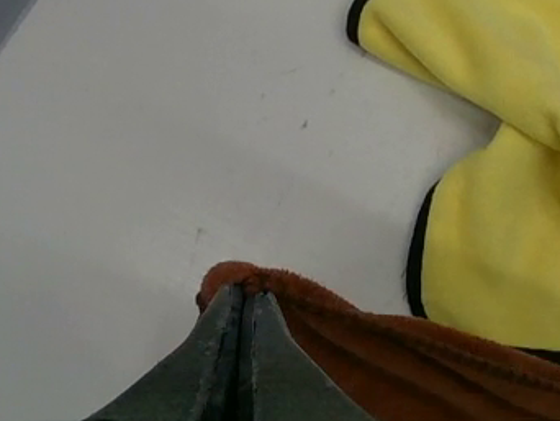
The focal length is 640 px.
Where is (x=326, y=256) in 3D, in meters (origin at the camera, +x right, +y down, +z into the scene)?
(0.027, 0.026, 0.369)

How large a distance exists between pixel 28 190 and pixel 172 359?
323 mm

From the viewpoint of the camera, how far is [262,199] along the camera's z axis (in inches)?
14.97

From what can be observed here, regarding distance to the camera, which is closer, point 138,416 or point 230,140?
point 138,416

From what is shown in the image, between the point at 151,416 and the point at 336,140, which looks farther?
the point at 336,140

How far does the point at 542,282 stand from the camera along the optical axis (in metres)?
0.35

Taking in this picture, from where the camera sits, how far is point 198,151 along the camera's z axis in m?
0.39

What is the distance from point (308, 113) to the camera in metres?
0.39

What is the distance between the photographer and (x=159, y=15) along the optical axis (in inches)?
16.38

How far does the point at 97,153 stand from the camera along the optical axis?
39.4 cm

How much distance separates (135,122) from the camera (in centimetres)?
39.8

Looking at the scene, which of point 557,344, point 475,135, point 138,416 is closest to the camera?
point 138,416

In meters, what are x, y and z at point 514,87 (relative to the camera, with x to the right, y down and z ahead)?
(0.129, -0.067, 0.346)

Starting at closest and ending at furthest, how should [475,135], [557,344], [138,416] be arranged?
[138,416]
[557,344]
[475,135]

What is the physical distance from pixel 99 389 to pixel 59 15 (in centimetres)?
24.2

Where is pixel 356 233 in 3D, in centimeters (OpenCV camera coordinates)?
(4.4, 1.3, 37.1)

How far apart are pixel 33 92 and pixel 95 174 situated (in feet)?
0.24

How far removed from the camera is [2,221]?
386 millimetres

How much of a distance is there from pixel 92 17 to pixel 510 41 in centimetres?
26.5

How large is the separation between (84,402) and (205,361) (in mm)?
289

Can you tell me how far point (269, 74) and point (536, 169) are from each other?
0.17 m

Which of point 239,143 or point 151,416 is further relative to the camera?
point 239,143

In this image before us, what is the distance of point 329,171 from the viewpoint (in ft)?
1.25
